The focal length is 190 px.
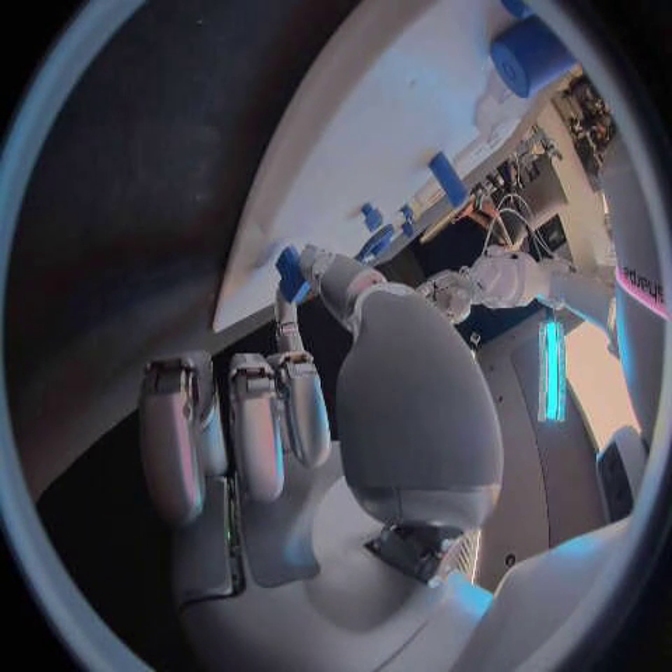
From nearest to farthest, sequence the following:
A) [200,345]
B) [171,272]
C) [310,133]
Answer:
1. [310,133]
2. [171,272]
3. [200,345]

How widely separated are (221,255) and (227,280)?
0.018m

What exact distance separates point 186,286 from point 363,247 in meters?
0.234

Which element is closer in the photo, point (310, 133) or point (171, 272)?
point (310, 133)

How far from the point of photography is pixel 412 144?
83 millimetres

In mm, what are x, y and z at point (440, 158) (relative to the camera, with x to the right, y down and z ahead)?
(84, -108, 106)

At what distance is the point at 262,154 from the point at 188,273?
67 millimetres

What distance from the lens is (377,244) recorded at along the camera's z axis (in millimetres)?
262

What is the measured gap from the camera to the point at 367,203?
0.393ft

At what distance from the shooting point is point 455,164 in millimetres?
169

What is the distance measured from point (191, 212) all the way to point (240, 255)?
0.041 metres

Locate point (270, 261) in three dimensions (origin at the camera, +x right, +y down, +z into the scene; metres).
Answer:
(-0.043, -0.044, 0.130)

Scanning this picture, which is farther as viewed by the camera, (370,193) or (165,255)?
(370,193)

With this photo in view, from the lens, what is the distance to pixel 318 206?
0.297 ft

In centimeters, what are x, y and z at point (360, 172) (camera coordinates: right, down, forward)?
(1.6, -6.8, 8.4)

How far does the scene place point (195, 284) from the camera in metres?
0.100

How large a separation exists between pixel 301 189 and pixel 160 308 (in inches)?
3.98

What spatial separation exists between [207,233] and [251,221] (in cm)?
2.3

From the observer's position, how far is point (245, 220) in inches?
3.31

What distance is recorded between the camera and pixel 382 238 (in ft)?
0.840

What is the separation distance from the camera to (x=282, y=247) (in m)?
0.124

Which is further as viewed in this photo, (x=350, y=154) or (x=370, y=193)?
(x=370, y=193)

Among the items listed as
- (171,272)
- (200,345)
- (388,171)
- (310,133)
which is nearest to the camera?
(310,133)
